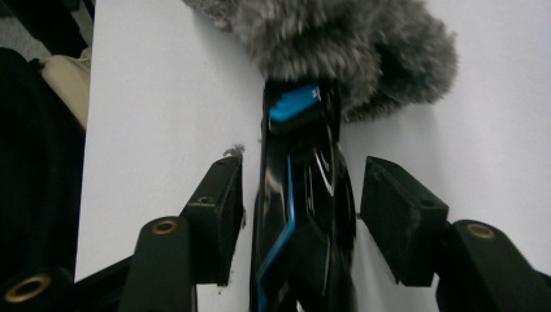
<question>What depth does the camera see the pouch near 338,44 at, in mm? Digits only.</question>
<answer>92</answer>
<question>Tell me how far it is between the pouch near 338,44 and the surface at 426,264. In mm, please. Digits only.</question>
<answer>70</answer>
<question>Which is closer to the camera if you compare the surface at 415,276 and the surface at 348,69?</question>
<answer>surface at 415,276</answer>
